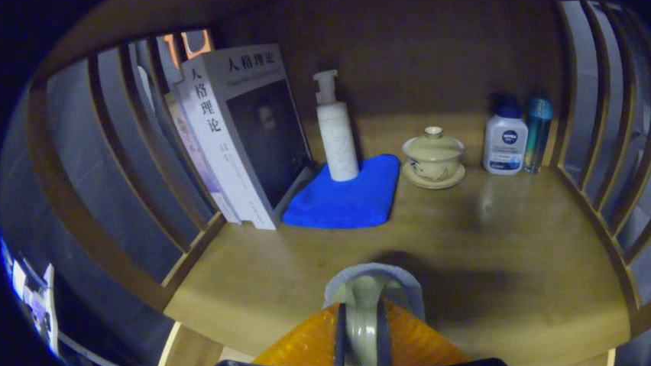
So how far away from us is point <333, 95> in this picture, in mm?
It's about 318 mm away.
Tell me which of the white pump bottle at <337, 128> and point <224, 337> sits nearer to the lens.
That's point <224, 337>.
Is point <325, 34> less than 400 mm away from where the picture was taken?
yes
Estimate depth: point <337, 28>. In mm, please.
Roughly 278 mm.
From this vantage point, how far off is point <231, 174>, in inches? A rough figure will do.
About 11 in from the camera.
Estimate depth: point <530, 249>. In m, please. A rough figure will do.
0.18 m, roughly.
